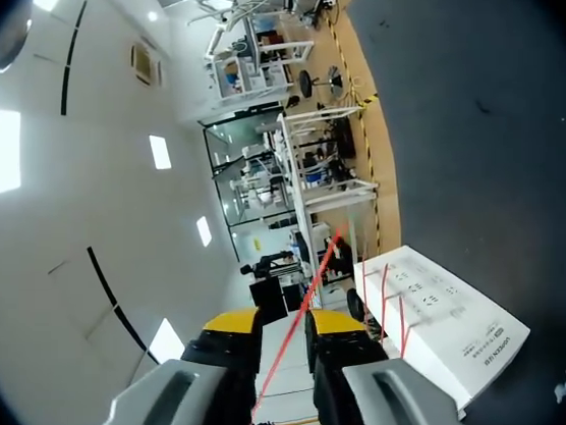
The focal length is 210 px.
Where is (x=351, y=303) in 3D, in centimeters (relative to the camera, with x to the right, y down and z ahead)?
(59.6, 78.4, 167.9)

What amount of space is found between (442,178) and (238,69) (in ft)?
14.268

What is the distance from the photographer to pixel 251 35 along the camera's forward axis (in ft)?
6.229

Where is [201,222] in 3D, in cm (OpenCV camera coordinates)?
(-181.6, 22.0, 452.2)

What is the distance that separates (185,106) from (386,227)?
4.464 metres

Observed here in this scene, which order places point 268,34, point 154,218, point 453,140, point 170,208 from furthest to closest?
1. point 268,34
2. point 170,208
3. point 154,218
4. point 453,140

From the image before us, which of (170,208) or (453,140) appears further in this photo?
(170,208)

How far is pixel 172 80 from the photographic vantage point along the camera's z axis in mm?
3597

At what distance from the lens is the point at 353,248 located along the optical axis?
2365 mm

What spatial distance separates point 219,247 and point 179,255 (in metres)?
2.247

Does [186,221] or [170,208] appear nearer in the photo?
[170,208]

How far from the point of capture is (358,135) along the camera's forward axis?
6.282 ft

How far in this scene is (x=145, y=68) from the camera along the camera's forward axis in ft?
8.218

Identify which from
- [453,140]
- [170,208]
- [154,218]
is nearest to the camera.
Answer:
[453,140]

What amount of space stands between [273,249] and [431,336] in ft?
19.775

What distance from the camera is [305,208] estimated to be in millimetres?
1797

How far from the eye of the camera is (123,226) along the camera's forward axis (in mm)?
1928

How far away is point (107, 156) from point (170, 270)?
1840 millimetres

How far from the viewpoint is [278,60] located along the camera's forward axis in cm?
307.2

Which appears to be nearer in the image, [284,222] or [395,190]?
[395,190]

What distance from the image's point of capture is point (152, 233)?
8.311ft

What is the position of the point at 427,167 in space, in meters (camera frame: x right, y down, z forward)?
(0.198, -0.063, 0.244)

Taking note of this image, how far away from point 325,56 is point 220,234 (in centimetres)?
494.0
